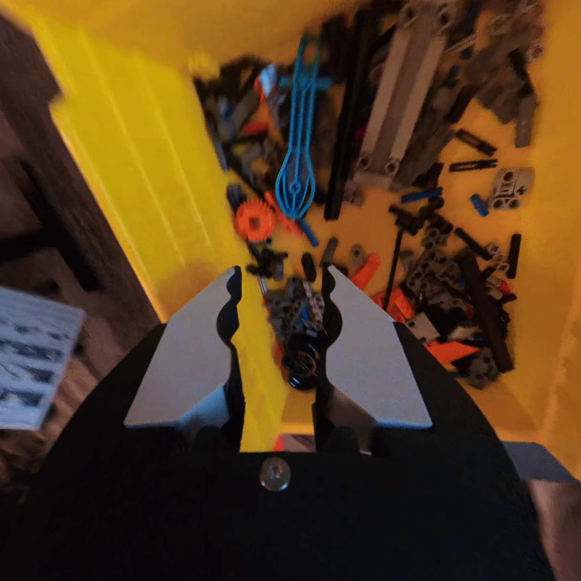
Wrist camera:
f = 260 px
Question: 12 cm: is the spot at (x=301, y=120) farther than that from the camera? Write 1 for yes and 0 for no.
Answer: 1

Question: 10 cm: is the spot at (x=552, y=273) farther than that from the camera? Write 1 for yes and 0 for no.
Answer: 1

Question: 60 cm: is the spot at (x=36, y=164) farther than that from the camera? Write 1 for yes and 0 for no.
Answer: 1

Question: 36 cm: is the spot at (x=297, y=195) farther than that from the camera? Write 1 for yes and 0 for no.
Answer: 0

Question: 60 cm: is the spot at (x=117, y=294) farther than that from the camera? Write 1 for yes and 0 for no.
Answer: 1

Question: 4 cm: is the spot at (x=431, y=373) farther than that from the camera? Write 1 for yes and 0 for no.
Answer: 1

